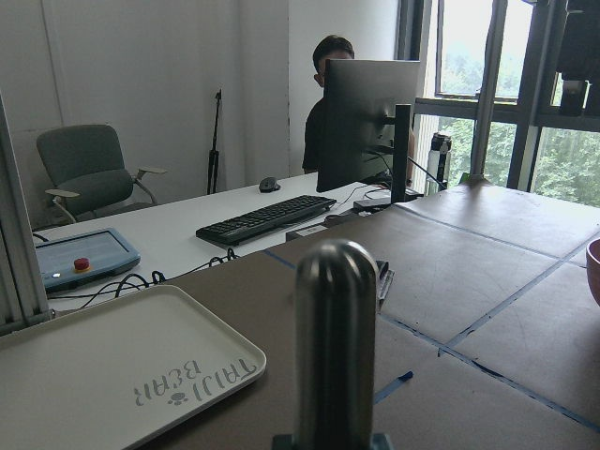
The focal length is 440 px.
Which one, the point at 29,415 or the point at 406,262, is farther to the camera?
the point at 406,262

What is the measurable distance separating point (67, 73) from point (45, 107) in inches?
8.21

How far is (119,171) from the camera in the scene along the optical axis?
243.2cm

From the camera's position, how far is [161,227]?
4.079 feet

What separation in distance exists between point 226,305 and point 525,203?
86.6 centimetres

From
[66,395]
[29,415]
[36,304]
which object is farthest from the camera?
[36,304]

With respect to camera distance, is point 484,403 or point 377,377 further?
point 377,377

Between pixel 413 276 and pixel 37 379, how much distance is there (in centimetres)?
55.9

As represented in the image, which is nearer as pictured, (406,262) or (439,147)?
(406,262)

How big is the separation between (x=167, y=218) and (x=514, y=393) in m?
1.068

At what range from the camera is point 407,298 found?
2.207 feet

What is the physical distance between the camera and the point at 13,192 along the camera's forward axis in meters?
0.524

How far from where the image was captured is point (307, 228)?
106.3 cm

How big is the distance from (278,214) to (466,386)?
853mm

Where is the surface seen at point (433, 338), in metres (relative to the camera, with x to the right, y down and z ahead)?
(0.176, 0.147, 0.576)

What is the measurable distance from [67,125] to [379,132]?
184.6 cm

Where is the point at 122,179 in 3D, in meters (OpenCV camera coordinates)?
(-0.988, -0.267, 2.420)

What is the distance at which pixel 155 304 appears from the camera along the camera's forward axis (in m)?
0.651

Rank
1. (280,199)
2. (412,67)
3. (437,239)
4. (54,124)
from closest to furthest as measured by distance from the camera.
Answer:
(437,239)
(412,67)
(280,199)
(54,124)

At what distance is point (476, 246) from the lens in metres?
0.867

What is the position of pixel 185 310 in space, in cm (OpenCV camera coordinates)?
(-16.8, 12.1, 63.4)

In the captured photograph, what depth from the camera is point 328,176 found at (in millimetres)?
1108

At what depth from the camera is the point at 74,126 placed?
2.227 metres
